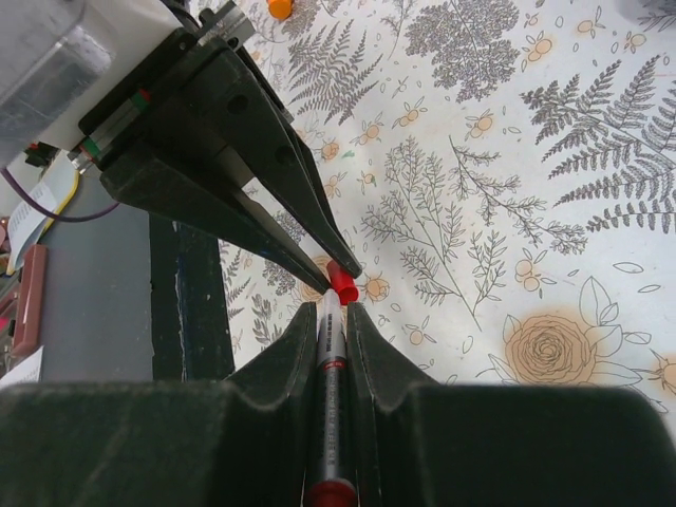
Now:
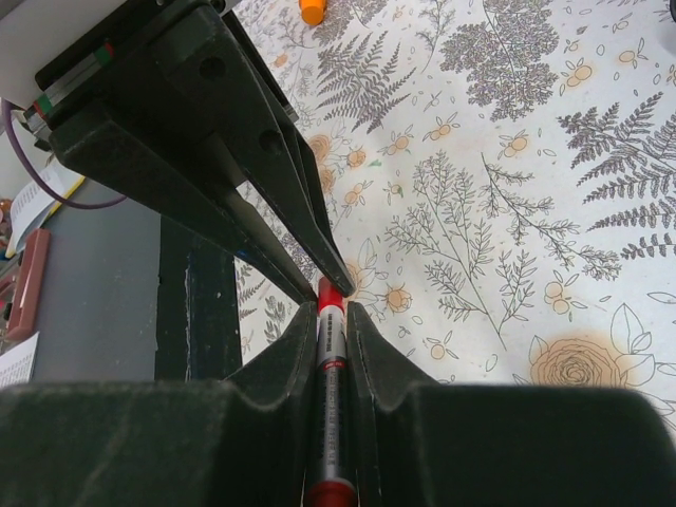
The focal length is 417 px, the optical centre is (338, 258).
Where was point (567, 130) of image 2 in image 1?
[530, 106]
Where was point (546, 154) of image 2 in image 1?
[511, 132]
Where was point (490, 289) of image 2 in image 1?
[463, 272]
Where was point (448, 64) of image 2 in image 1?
[413, 49]
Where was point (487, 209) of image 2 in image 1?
[457, 192]
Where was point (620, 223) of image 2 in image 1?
[585, 196]
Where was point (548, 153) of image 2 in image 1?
[513, 131]
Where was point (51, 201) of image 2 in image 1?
[44, 217]
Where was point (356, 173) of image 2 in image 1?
[331, 166]
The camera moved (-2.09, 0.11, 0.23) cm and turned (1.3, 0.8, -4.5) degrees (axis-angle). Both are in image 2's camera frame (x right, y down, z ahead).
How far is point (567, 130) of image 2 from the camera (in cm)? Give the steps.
Same point in image 1: (530, 106)
Lens distortion: small
With the camera's turn undone = (530, 106) rotated by (-1.3, -0.8, 4.5) degrees = (532, 133)
Shift in x = 532 − 567 = -35 px
Pixels from centre = 532 − 338 = 194 px
Depth = (focal length × move right − pixels from centre × move ahead) ÷ shift = (417 × (-2.09) − 194 × 0.23) ÷ (-35) = (-871.53 − 44.62) ÷ (-35) = -916.15 ÷ (-35) = 26.2 cm
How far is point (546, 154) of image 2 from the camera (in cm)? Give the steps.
Same point in image 1: (511, 132)
Lens distortion: small
With the camera's turn undone = (511, 132) rotated by (-1.3, -0.8, 4.5) degrees = (512, 156)
Shift in x = 512 − 546 = -34 px
Pixels from centre = 512 − 338 = 174 px
Depth = (focal length × move right − pixels from centre × move ahead) ÷ shift = (417 × (-2.09) − 174 × 0.23) ÷ (-34) = (-871.53 − 40.02) ÷ (-34) = -911.55 ÷ (-34) = 26.8 cm
